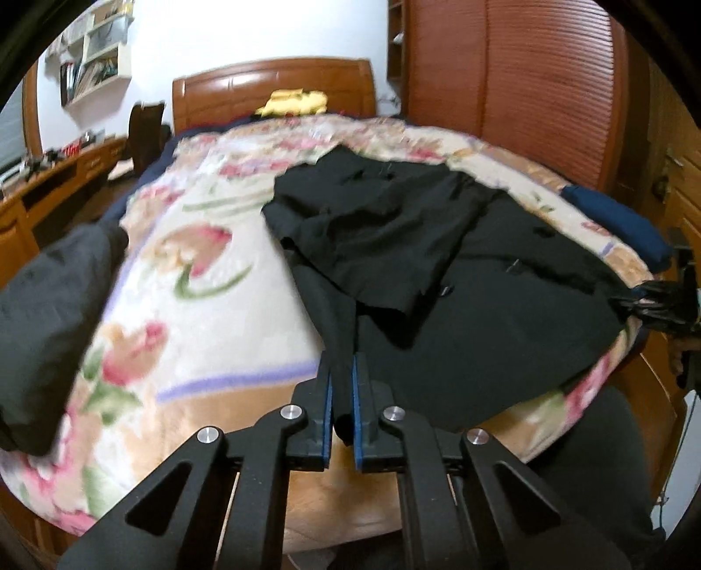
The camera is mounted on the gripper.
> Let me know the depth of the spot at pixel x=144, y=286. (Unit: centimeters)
The depth is 27.2cm.
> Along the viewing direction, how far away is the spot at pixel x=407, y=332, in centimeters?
Close to 20.9cm.
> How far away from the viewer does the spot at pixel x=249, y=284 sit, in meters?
I'd estimate 0.279m.
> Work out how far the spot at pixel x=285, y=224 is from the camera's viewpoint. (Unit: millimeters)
I'd say 309mm.
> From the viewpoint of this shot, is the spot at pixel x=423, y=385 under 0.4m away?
yes
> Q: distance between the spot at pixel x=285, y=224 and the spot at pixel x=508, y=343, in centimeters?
Estimated: 26.6cm.
